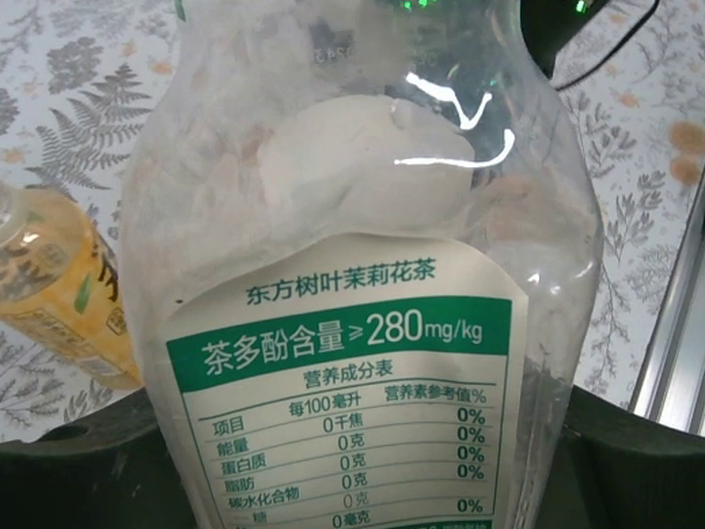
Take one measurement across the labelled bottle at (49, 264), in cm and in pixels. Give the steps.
Physical span ≈ 6.0 cm
Edge pixels: (12, 326), (82, 212)
Apparent span = √((82 − 12)² + (326 − 212)²) = 134 px
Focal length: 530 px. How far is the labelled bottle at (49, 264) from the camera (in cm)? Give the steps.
Distance from the camera = focal length × physical span / apparent span = 530 × 6.0 / 134 = 23.7 cm
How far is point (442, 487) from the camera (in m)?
0.075
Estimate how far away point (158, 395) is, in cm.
7.1
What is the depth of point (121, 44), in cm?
52.5
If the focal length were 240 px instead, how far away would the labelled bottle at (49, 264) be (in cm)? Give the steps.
Distance from the camera = focal length × physical span / apparent span = 240 × 6.0 / 134 = 10.7 cm
